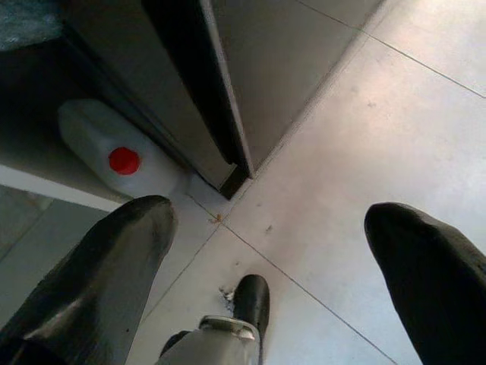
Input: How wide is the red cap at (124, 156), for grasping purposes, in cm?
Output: 4.9 cm
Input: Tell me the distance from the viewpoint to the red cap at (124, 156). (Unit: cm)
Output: 48.6 cm
